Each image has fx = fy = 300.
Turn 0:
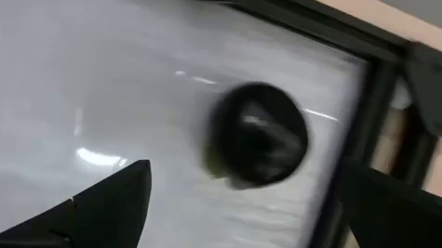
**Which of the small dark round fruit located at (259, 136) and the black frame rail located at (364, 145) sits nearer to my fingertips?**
The small dark round fruit

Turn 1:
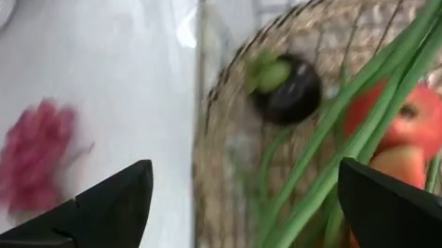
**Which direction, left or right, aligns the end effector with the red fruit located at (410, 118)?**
Right

